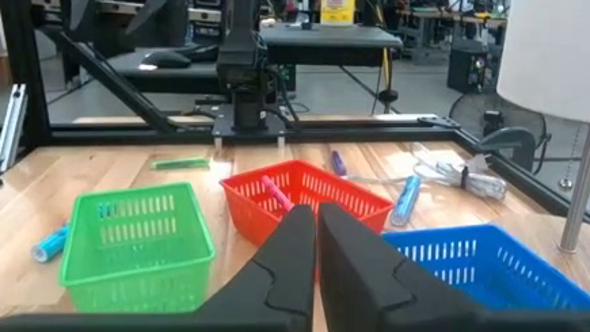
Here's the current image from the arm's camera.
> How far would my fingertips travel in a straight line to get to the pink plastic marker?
390 mm
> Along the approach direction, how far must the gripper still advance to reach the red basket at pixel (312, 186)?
365 mm
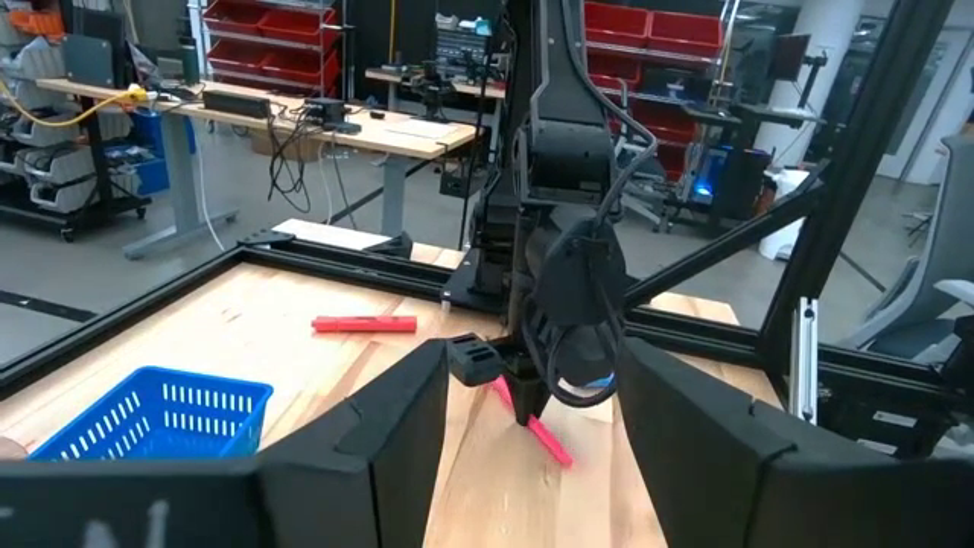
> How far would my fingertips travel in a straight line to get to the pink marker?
374 mm
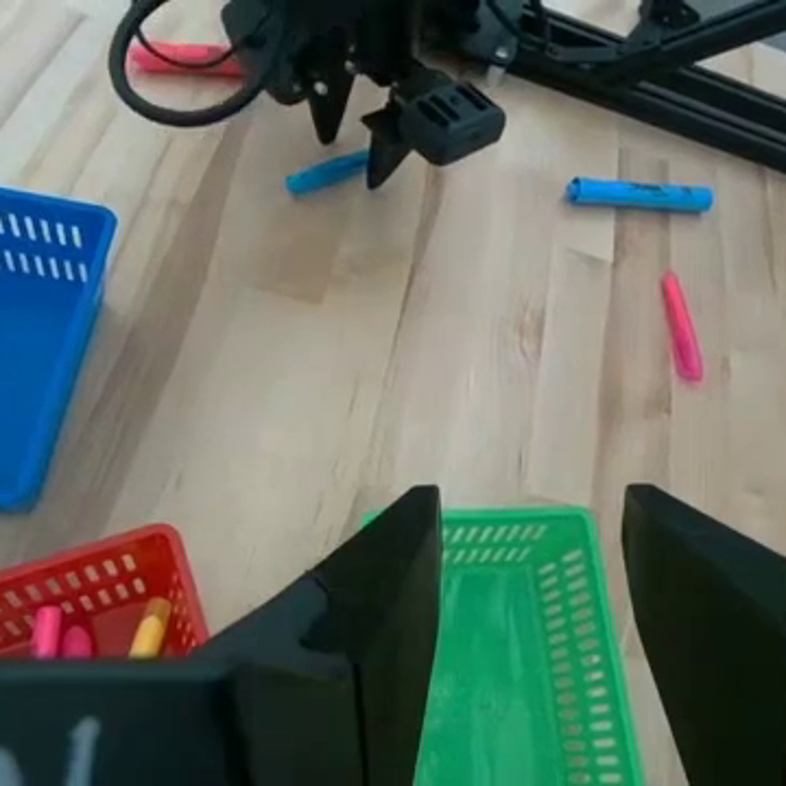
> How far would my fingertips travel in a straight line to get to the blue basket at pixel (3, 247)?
364 mm
